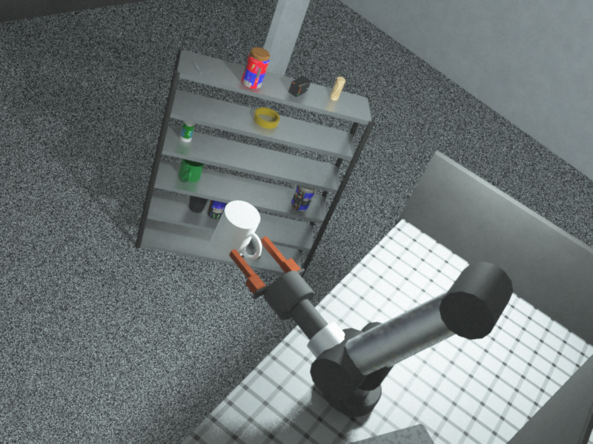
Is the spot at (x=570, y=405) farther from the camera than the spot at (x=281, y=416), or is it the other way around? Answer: The spot at (x=281, y=416), by depth.
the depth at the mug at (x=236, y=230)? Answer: About 4.5 feet.
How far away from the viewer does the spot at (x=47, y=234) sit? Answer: Its depth is about 8.8 feet.
